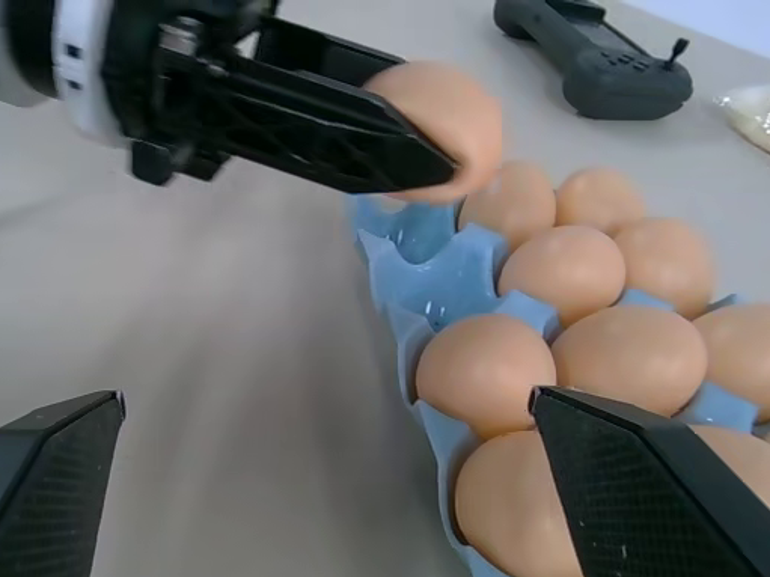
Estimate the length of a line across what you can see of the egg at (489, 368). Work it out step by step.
Real size ~ 3.5 cm
Edge pixels: (458, 419), (520, 321)
Size in pixels = sqrt((520 - 458)**2 + (419 - 321)**2) = 116 px
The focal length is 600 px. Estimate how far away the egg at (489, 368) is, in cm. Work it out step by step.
Distance = focal length * real size / size in pixels = 600 * 3.5 / 116 = 18.1 cm
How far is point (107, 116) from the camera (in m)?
0.17
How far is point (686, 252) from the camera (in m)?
0.22
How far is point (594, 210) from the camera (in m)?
0.25
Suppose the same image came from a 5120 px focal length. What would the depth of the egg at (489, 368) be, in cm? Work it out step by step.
Distance = focal length * real size / size in pixels = 5120 * 3.5 / 116 = 154.5 cm
